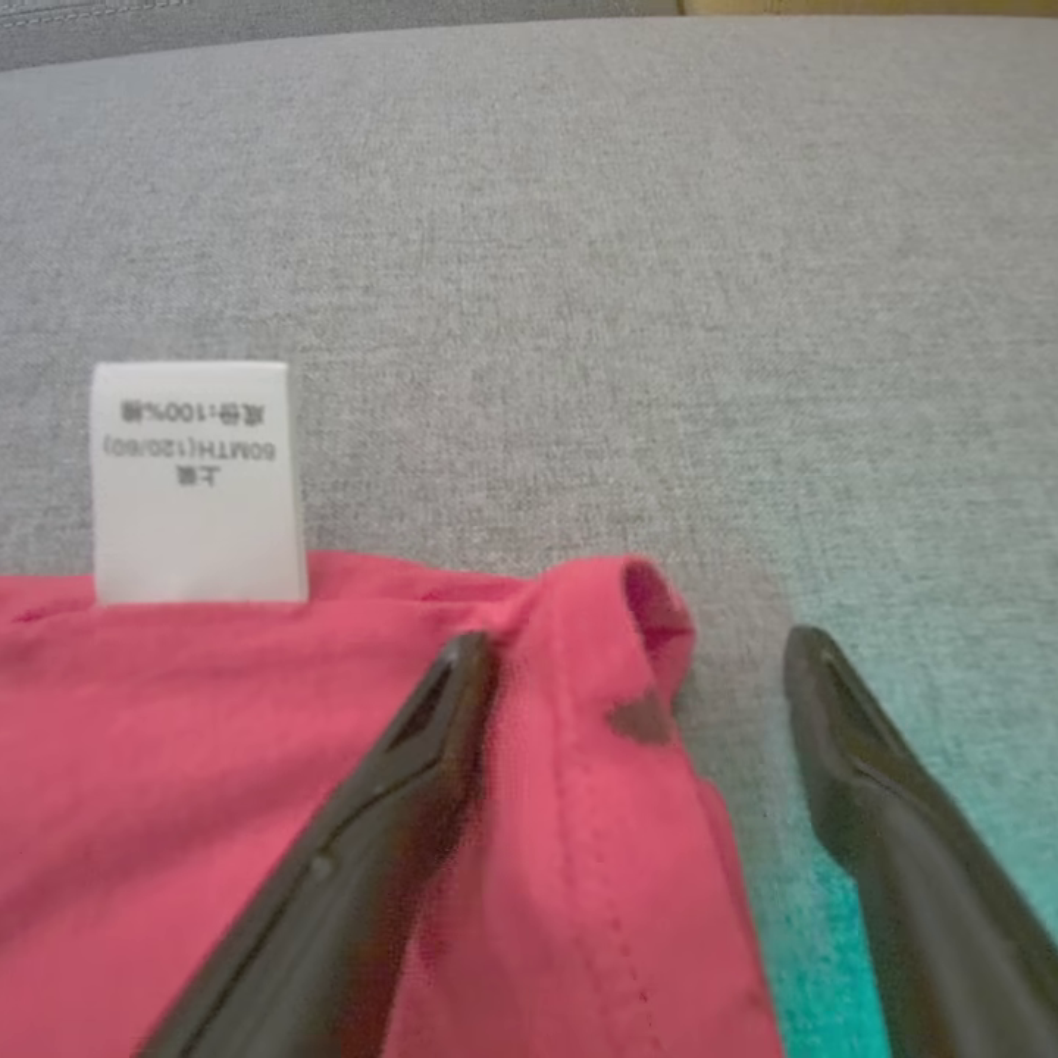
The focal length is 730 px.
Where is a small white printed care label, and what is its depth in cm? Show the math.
Location: (188, 420)
Endpoints: (194, 362), (200, 600)
Size in the image = √((200 - 194)² + (600 - 362)²) = 238 px
Actual size ≈ 3.1 cm
Distance from the camera = focal length · actual size / size in the image = 730 · 3.1 / 238 = 9.5 cm
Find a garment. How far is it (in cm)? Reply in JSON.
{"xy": [12, 773], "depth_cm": 9.0}
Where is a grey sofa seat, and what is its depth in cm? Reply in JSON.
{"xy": [1011, 332], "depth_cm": 14.1}
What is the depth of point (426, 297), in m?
0.142
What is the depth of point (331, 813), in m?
0.076
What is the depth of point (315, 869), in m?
0.070
